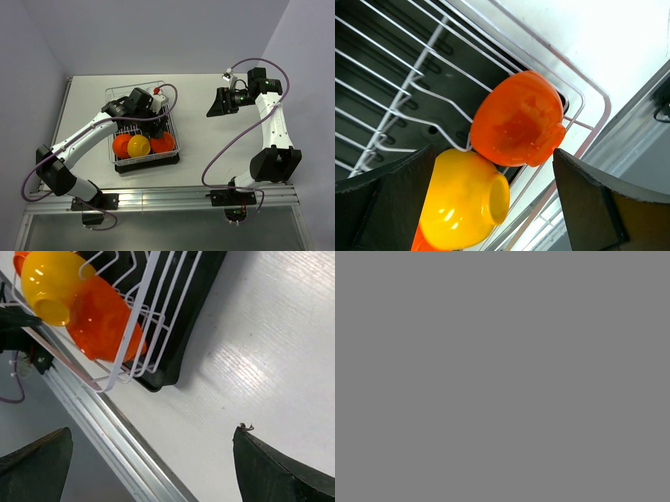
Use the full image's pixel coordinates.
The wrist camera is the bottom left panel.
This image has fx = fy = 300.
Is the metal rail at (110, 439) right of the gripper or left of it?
left

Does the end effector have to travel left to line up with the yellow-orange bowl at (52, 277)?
yes

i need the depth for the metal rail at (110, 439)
0.549 m

